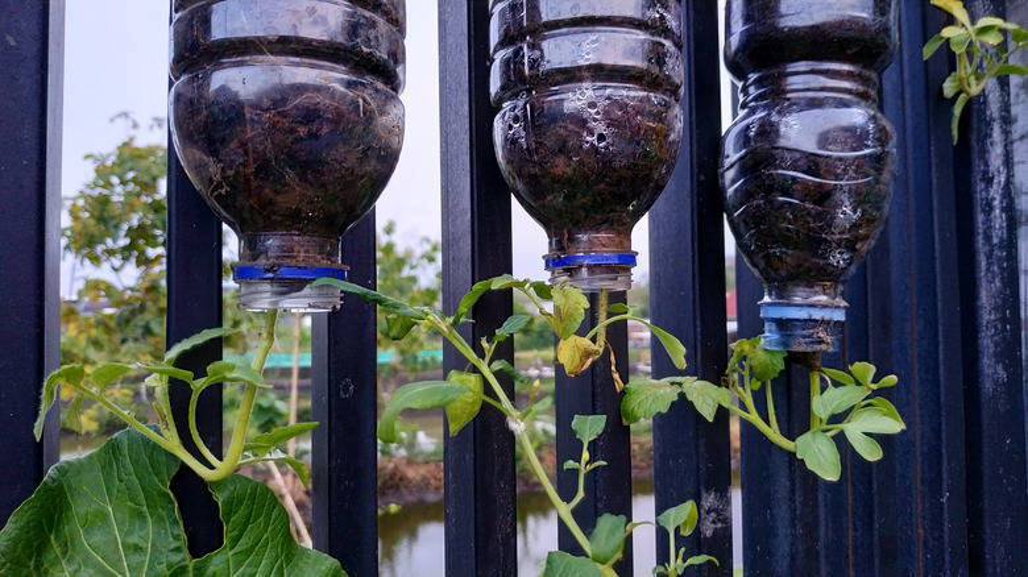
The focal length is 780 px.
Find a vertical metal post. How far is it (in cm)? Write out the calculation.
Pixel: (190, 322)
Edges: (170, 140), (198, 555)
Size in pixels = sqrt((198 - 170)^2 + (555 - 140)^2) = 416 px
True size ≈ 17.4 cm
Distance from the camera = focal length * true size / size in pixels = 780 * 17.4 / 416 = 32.6 cm
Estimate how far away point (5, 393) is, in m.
0.29
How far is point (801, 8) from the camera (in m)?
0.37
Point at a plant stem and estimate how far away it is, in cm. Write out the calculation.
Pixel: (248, 401)
Edges: (222, 478), (276, 310)
Size in pixels = sqrt((276 - 222)^2 + (478 - 310)^2) = 176 px
True size ≈ 6.4 cm
Distance from the camera = focal length * true size / size in pixels = 780 * 6.4 / 176 = 28.4 cm
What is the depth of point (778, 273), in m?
0.37
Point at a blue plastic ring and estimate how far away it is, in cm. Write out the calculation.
Pixel: (286, 273)
Edges: (232, 273), (345, 273)
Size in pixels = 345 - 232 = 113 px
True size ≈ 4.0 cm
Distance from the camera = focal length * true size / size in pixels = 780 * 4.0 / 113 = 27.6 cm
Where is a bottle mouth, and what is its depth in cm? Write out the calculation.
Pixel: (286, 287)
Edges: (232, 278), (342, 293)
Size in pixels = sqrt((342 - 232)^2 + (293 - 278)^2) = 111 px
True size ≈ 4.0 cm
Distance from the camera = focal length * true size / size in pixels = 780 * 4.0 / 111 = 28.1 cm
